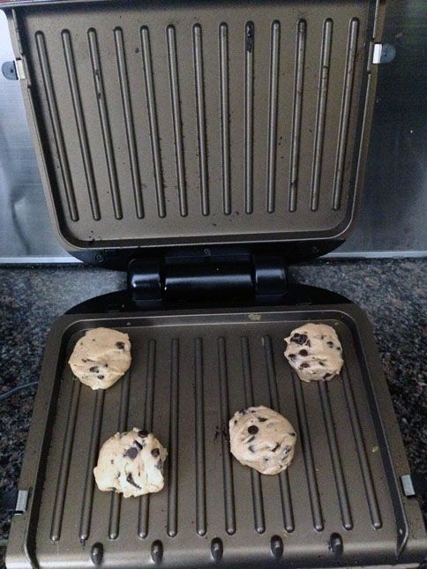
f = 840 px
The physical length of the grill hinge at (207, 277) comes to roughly 146 millimetres.
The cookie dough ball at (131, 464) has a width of 60 millimetres.
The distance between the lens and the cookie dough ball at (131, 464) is 655 millimetres.
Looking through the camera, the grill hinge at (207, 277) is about 781 millimetres away.
